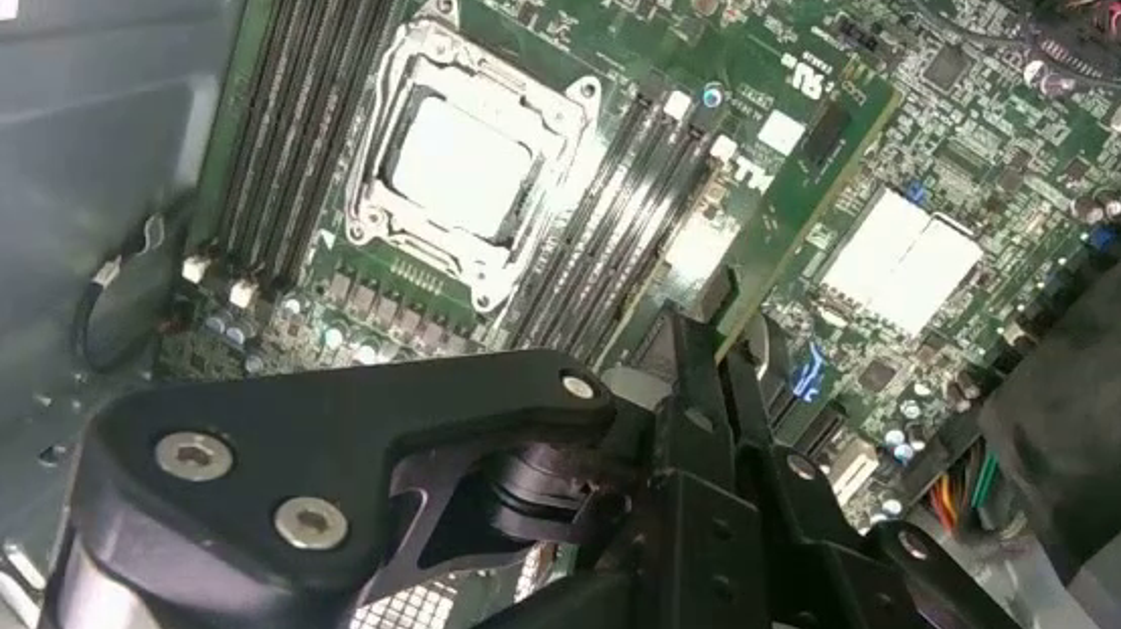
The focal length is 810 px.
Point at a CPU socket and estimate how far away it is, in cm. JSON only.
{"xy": [470, 146], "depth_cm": 29.0}
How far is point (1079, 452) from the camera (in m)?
0.246
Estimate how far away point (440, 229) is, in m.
0.308
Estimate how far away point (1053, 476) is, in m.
0.252
